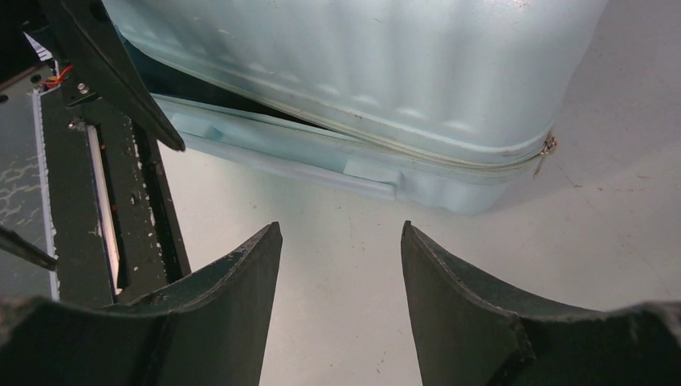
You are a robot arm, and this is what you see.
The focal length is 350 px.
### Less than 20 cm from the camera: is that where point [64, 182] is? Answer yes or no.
no

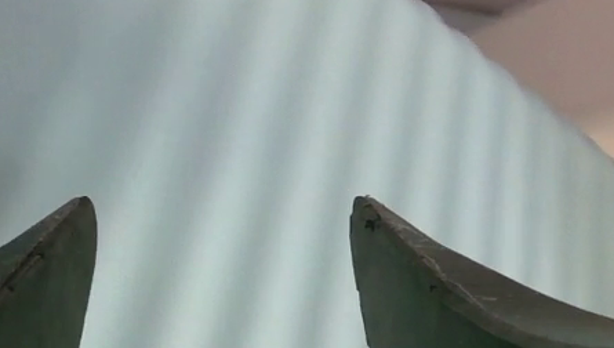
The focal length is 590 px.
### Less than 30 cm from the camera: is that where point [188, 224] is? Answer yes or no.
yes

